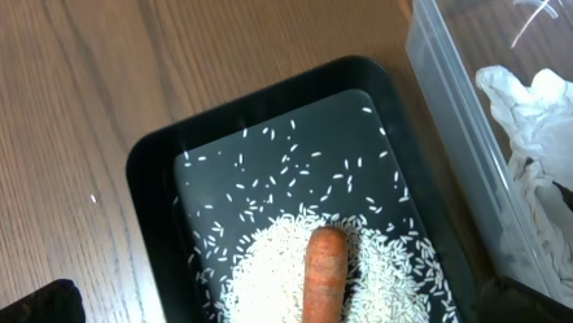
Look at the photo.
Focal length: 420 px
Give me the direct distance from the surface at (x=319, y=241) to the surface at (x=113, y=301). 0.168 meters
Say the depth of the surface at (x=405, y=254). 0.289 meters
Is the surface at (x=272, y=156) in excess of 0.15 meters from the lens? Write 1 for yes and 0 for no. 1
Guess how far the surface at (x=319, y=241) is from the lens. 0.271 meters
